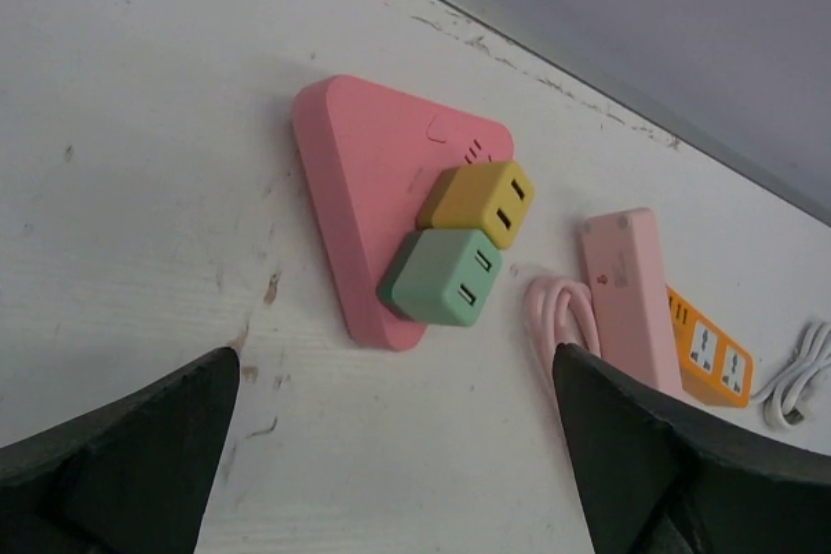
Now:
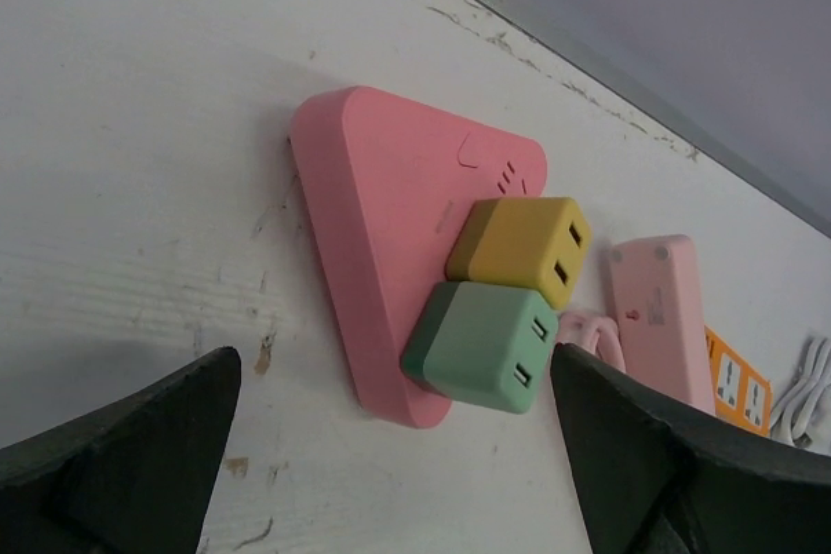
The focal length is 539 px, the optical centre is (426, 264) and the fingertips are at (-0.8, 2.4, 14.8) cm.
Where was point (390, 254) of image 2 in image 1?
[367, 207]
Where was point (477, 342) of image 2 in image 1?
[432, 270]
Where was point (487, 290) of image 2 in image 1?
[443, 233]
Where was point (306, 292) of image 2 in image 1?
[306, 242]
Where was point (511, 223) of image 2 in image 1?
[466, 182]
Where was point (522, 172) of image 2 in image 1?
[489, 149]
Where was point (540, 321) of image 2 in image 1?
[484, 255]
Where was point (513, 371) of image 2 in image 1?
[457, 290]
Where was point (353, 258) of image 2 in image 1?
[339, 209]
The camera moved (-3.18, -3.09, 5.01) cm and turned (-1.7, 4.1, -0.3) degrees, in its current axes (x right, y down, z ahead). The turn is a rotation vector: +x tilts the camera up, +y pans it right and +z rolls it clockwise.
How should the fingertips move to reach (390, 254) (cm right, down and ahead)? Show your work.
In image 1: (367, 207)
Lens distortion: small
Without the rotation = (367, 207) rotated by (1.7, -4.1, 0.3) degrees = (328, 190)
Shift in y = 190 - 254 = -64 px
Pixels from centre = 190 - 264 = -74 px
Depth = (focal length * move down - pixels from centre * move ahead) / shift = (539 * (-3.09) - (-74) * 5.01) / (-64) = (-1665.51 - (-370.74)) / (-64) = -1294.77 / (-64) = 20.2 cm
Right of the camera = (x - centre x) * depth / focal length = (390 - 426) * 20.2 / 539 = -1.3 cm
Down from the camera = (y - centre y) * depth / focal length = (254 - 264) * 20.2 / 539 = -0.4 cm
From the fingertips = (right, down, depth) - fingertips = (-1.3, -0.4, 20.2) - (-0.8, 2.4, 14.8) = (-0.5, -2.8, 5.4) cm
Would closing now pinch that exact spot? no
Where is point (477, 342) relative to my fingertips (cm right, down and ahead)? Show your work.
In image 1: (432, 270)
Lens distortion: small
Without the rotation = (432, 270) rotated by (1.7, -4.1, 0.3) degrees = (393, 254)
Shift in y = 254 - 342 = -88 px
Pixels from centre = 254 - 264 = -10 px
Depth = (focal length * move down - pixels from centre * move ahead) / shift = (539 * (-3.09) - (-10) * 5.01) / (-88) = (-1665.51 - (-50.1)) / (-88) = -1615.41 / (-88) = 18.4 cm
Right of the camera = (x - centre x) * depth / focal length = (477 - 426) * 18.4 / 539 = 1.7 cm
Down from the camera = (y - centre y) * depth / focal length = (342 - 264) * 18.4 / 539 = 2.7 cm
From the fingertips = (right, down, depth) - fingertips = (1.7, 2.7, 18.4) - (-0.8, 2.4, 14.8) = (2.5, 0.3, 3.6) cm
Would closing now pinch that exact spot? no
